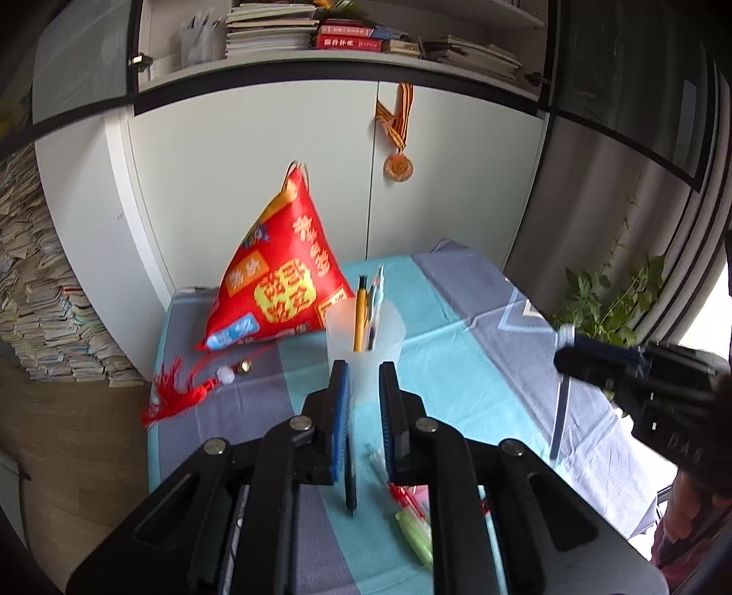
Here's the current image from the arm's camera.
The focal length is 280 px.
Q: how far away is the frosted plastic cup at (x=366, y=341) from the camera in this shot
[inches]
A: 10.6 in.
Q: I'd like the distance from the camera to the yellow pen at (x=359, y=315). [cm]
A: 26.2 cm.
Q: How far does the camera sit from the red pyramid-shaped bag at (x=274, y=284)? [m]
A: 0.269 m.
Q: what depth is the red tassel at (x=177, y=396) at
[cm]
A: 25.9 cm.
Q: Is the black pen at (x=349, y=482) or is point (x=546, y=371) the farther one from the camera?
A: Point (x=546, y=371).
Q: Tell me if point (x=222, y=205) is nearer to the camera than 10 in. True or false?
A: False.
